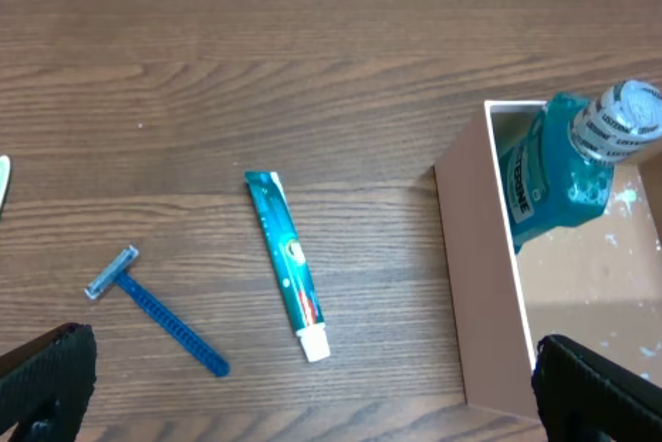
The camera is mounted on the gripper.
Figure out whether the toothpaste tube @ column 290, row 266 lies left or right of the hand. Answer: Hmm, left.
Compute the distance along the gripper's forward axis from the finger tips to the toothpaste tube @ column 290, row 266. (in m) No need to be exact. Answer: 0.20 m in the pointing direction.
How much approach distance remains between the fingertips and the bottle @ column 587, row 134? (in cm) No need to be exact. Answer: Estimated 15 cm.
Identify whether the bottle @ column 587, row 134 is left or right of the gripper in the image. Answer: It's right for the bottle @ column 587, row 134.
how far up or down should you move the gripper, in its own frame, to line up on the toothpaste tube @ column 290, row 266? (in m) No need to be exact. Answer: Move the gripper 0.12 m down.
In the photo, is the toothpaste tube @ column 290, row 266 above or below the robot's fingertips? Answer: The toothpaste tube @ column 290, row 266 appears above the robot's fingertips in the photo.
